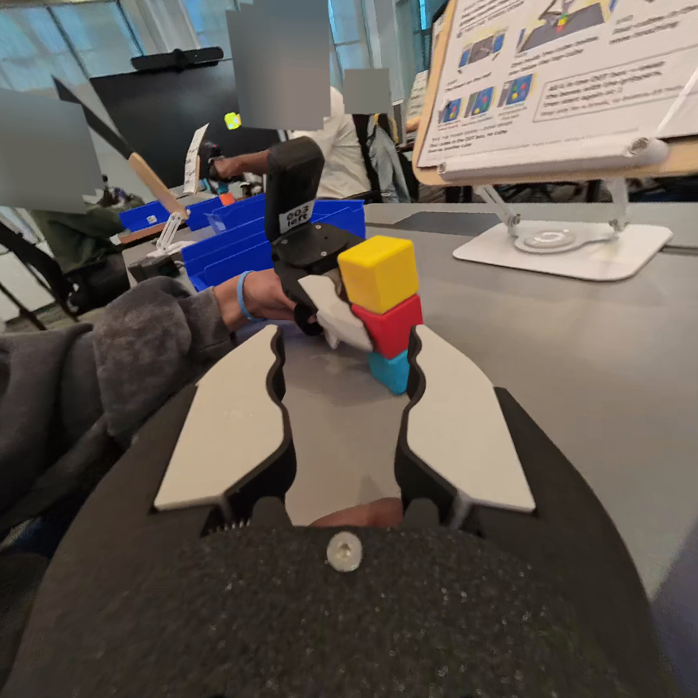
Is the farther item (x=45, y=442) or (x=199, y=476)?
(x=45, y=442)

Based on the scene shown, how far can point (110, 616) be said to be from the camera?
0.140ft

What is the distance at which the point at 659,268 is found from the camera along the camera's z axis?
1.048ft

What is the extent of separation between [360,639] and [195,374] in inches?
15.14

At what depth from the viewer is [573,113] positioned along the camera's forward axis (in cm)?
27.8

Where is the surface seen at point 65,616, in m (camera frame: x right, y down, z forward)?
(-0.043, 0.041, 0.045)

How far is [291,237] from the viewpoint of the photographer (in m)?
0.291

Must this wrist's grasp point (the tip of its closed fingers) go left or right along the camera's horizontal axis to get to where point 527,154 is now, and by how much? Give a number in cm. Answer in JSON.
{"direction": "right", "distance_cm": 18.1}

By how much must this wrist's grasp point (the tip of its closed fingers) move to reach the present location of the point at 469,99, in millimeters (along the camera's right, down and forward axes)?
(147, -294, 213)

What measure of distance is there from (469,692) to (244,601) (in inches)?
1.25

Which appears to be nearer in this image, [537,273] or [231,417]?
[231,417]

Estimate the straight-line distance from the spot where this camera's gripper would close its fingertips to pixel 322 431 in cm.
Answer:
13.7

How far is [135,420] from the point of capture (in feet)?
1.009

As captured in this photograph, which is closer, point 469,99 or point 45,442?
point 45,442

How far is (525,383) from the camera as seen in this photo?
0.242 meters

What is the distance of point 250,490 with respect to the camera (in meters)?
0.065

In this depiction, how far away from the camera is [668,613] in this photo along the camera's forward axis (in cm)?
12.7

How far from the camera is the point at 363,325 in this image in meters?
0.238

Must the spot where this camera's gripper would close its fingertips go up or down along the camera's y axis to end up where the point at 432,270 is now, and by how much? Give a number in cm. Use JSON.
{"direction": "up", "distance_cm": 11.2}

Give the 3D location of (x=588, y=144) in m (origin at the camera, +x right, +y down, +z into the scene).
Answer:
(0.217, -0.184, 0.264)

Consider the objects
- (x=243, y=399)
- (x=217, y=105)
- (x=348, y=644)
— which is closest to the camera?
(x=348, y=644)

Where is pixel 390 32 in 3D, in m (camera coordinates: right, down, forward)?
(0.698, -5.262, 4.870)

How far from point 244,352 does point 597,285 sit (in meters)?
0.388

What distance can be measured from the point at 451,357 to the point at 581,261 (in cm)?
37.7

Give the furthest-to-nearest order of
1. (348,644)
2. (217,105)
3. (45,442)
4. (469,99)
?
(217,105) > (469,99) > (45,442) > (348,644)

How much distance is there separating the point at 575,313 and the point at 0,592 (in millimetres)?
620

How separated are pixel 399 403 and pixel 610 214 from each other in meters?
0.486
